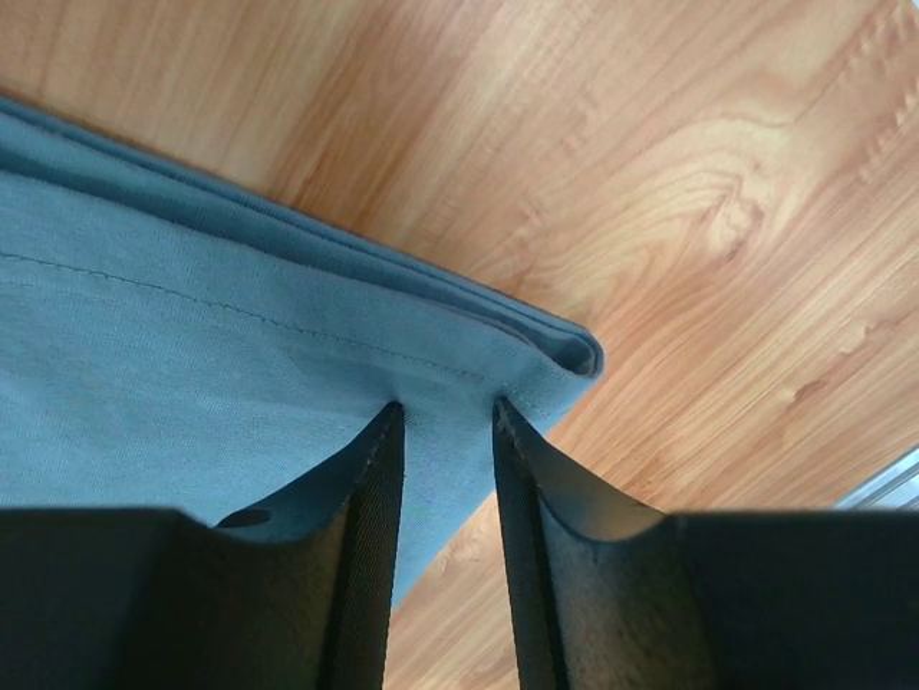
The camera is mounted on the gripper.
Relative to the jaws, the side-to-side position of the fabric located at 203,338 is 2.1 inches left.
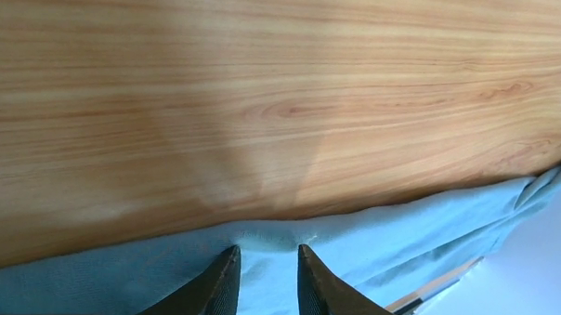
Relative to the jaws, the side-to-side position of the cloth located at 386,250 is 3.1 inches right.
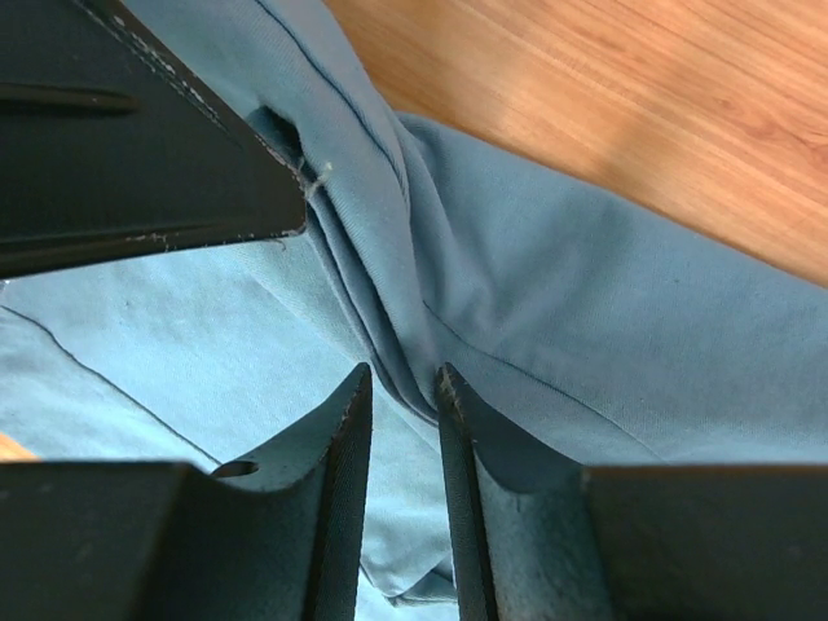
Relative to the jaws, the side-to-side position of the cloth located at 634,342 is 2.7 inches right.
